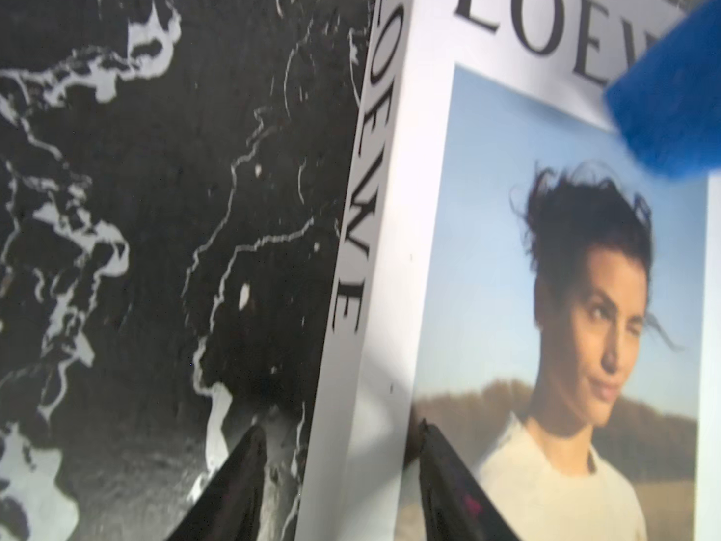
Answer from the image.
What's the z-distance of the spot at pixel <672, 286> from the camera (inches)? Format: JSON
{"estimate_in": 5.1}
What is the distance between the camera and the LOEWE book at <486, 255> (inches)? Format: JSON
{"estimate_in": 4.1}
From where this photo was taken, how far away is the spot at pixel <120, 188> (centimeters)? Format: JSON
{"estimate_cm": 10.6}
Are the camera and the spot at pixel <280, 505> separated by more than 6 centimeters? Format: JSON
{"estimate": true}
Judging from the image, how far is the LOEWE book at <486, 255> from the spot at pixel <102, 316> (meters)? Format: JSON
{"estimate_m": 0.124}
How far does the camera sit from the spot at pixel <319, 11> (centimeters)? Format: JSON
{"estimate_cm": 13.1}
